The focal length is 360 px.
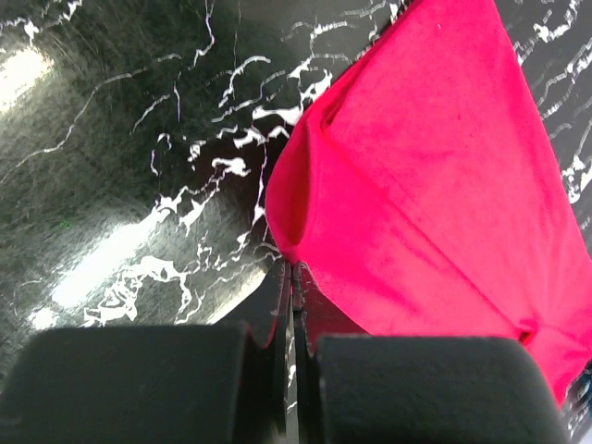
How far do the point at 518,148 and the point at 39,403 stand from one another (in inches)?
15.01

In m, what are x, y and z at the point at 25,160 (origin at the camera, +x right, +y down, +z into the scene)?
(-0.131, -0.031, 0.172)

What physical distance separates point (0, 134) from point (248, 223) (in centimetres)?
13.3

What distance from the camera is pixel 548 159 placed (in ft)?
1.140

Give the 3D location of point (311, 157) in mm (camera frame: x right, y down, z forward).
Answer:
(9, -43, 232)

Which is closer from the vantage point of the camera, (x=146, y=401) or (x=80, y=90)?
(x=146, y=401)

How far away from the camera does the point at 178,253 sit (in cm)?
22.0

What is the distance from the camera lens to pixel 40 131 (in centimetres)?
17.1

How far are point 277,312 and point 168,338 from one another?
59mm

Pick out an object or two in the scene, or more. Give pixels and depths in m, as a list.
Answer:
- cloth [416,186]: 0.287 m

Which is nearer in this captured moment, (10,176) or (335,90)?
(10,176)

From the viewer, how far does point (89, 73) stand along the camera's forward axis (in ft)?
0.566

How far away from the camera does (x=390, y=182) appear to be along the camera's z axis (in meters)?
0.274

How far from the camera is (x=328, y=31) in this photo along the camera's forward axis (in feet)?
0.721

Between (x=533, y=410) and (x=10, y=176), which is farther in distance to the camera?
(x=10, y=176)

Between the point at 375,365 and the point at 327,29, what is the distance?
22.9 centimetres

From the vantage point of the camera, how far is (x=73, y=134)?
177 mm

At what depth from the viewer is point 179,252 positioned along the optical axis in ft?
0.722
